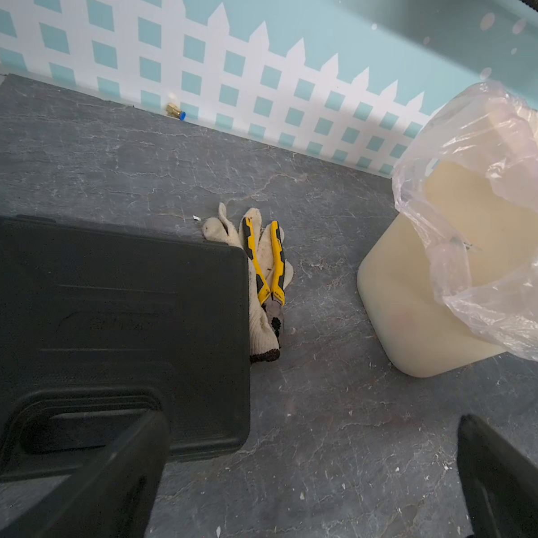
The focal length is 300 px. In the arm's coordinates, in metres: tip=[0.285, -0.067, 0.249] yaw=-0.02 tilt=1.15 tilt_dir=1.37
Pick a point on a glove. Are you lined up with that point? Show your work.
Glove: at (268, 335)
Going straight down, the gripper lands at: (211, 476)
Error right in the picture ~ 0.034 m
Error up in the picture ~ 0.120 m
Picture right, in the arm's axes = (cos(yaw), sin(yaw)) = (cos(-0.02), sin(-0.02)) = (1.000, -0.020)
Picture up, in the arm's axes = (-sin(yaw), cos(yaw)) = (0.020, 1.000)
Move = error right * picture right + error up * picture up = 0.034 * (1.000, -0.020) + 0.120 * (0.020, 1.000) = (0.036, 0.119) m
Goal = tip + move = (0.285, -0.067) + (0.036, 0.119) = (0.321, 0.052) m
Length of the move = sqrt(0.036**2 + 0.119**2) = 0.124 m
Lined up (within 0.02 m)? 0.124 >= 0.02, so no
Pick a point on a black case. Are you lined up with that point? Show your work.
Black case: at (62, 325)
Going straight down, the gripper lands at: (211, 476)
Error right in the picture ~ -0.136 m
Error up in the picture ~ 0.084 m
Picture right, in the arm's axes = (cos(yaw), sin(yaw)) = (cos(-0.02), sin(-0.02)) = (1.000, -0.020)
Picture up, in the arm's axes = (-sin(yaw), cos(yaw)) = (0.020, 1.000)
Move = error right * picture right + error up * picture up = -0.136 * (1.000, -0.020) + 0.084 * (0.020, 1.000) = (-0.134, 0.087) m
Goal = tip + move = (0.285, -0.067) + (-0.134, 0.087) = (0.151, 0.020) m
Length of the move = sqrt((-0.134)**2 + 0.087**2) = 0.160 m
Lined up (within 0.02 m)? 0.160 >= 0.02, so no
